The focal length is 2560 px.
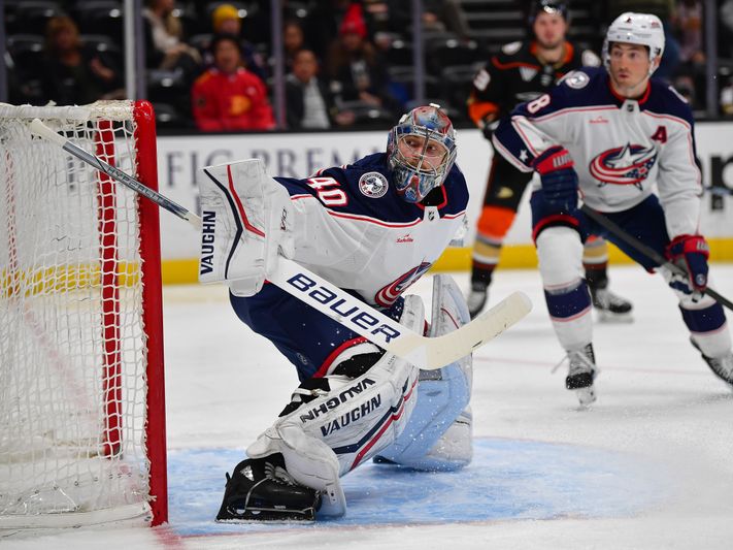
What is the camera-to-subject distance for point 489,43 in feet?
56.0

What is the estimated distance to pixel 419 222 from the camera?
5.38m

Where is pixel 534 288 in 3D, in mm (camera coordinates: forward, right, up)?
(12702, 833, -66)

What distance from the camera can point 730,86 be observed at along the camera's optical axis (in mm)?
15043

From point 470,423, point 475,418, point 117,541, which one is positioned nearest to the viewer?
point 117,541

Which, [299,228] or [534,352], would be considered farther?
[534,352]

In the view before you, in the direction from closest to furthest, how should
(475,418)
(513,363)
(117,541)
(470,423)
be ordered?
(117,541)
(470,423)
(475,418)
(513,363)

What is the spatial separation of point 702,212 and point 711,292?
267 inches

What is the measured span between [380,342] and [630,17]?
118 inches

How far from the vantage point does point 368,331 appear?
480 centimetres

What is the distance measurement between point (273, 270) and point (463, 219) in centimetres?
104

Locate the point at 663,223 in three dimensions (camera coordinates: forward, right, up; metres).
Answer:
(7.85, 0.91, 0.16)

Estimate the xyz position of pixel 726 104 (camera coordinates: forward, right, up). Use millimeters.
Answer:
(15004, 2108, 996)

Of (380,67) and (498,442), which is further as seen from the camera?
(380,67)

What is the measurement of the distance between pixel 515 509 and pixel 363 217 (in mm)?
673

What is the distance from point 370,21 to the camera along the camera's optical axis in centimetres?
1525

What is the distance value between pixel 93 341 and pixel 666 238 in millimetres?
2976

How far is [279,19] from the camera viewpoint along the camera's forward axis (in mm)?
13688

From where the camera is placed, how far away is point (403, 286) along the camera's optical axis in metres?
5.60

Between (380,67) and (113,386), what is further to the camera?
(380,67)

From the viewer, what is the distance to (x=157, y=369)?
4.84 m

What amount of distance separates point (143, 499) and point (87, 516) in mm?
168

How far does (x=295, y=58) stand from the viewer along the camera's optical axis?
14.3 metres
